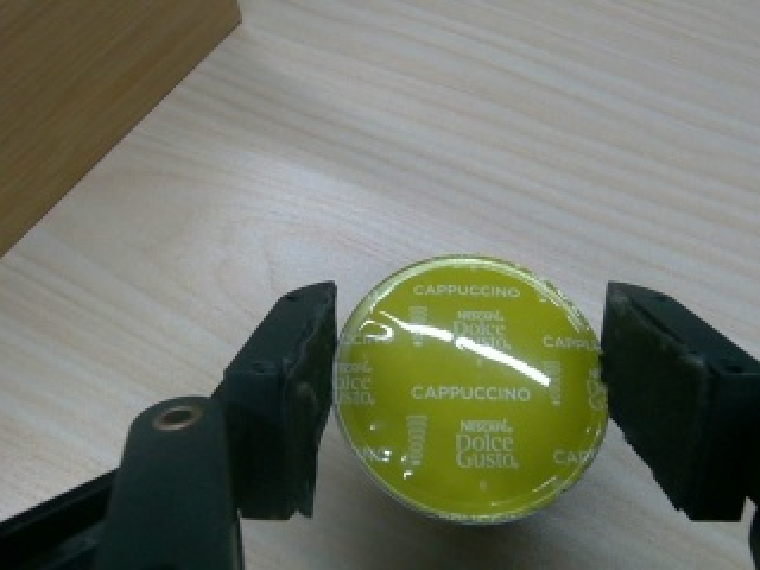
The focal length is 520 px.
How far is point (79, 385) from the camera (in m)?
0.13
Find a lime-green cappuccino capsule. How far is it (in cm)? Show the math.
Position in the image: (471, 395)
Opposite edges: (336, 390), (604, 390)
Size in pixels = 604 - 336 = 268 px
Real size ≈ 4.4 cm
Depth = focal length · real size / size in pixels = 520 · 4.4 / 268 = 8.5 cm
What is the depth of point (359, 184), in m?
0.16
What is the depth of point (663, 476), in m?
0.07
